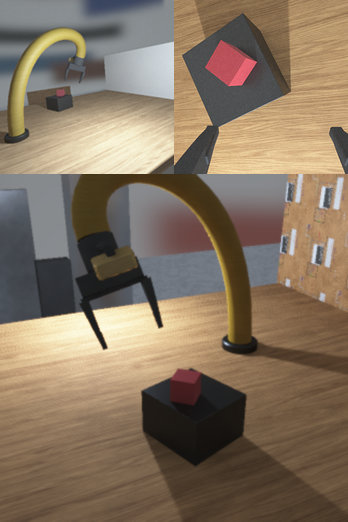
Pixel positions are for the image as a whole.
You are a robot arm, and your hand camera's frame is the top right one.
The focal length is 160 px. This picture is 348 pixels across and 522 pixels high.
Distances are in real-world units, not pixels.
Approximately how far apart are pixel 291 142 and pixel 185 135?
24.2 cm

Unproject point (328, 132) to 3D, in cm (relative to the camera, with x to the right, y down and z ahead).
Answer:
(11.8, 8.0, 28.1)

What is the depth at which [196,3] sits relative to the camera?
349 mm

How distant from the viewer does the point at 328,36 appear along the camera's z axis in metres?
0.275

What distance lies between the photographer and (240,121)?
1.081 ft

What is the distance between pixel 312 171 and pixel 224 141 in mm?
184

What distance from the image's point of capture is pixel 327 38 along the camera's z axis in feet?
0.903

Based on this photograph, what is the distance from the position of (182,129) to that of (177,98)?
0.074m

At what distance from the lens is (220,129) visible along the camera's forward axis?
0.344 meters

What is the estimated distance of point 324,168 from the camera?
285mm

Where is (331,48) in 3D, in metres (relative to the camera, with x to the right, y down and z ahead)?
(0.121, -0.066, 0.274)

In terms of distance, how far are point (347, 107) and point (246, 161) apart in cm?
21.9

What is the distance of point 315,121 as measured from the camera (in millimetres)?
286

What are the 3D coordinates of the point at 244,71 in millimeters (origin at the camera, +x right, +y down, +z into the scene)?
(-22, -20, 208)

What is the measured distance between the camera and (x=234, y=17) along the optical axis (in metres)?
0.324

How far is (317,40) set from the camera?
0.280m

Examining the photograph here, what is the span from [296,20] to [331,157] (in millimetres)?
252
